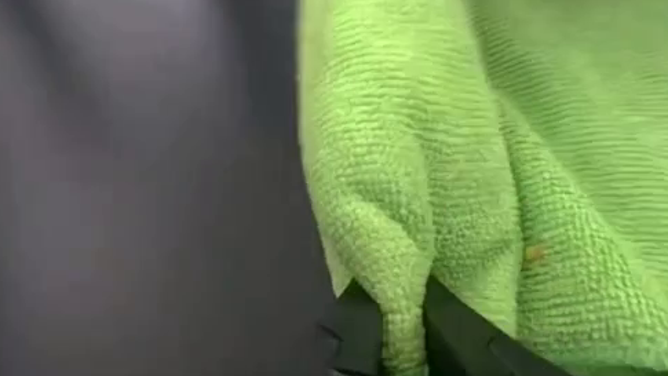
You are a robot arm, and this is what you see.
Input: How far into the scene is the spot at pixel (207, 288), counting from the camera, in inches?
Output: 4.9 inches
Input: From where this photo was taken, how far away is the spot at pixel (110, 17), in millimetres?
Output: 194 millimetres
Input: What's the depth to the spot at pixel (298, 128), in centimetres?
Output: 14.5 centimetres
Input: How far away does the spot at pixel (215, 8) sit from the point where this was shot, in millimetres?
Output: 183 millimetres
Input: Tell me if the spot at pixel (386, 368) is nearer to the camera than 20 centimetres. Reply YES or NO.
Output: YES
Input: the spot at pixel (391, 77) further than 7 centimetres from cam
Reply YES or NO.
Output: YES
